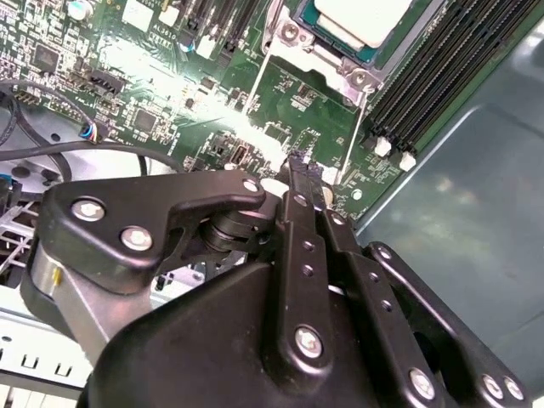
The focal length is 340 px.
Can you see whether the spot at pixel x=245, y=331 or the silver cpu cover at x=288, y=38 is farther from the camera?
The silver cpu cover at x=288, y=38 lies farther out.

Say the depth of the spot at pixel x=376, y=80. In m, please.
Depth: 0.192 metres.

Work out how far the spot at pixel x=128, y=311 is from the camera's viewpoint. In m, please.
Somewhere near 0.067 metres.

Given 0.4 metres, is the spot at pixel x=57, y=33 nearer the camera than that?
Yes.

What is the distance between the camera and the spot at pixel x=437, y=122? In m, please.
Maybe 0.208 metres.

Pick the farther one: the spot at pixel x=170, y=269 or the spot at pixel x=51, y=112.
Probably the spot at pixel x=51, y=112.

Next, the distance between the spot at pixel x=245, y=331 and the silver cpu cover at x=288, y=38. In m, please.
Approximately 0.156 metres.

